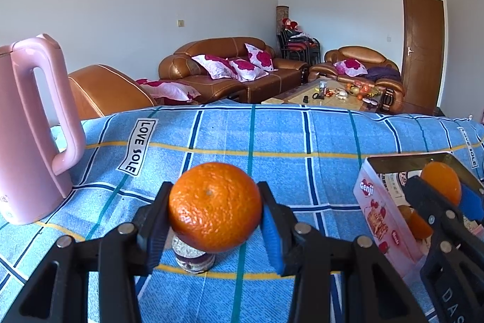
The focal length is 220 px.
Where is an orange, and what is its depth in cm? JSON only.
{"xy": [215, 206], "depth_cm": 8.9}
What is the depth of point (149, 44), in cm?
222.0
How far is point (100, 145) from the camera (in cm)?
30.7
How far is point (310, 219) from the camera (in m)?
0.19
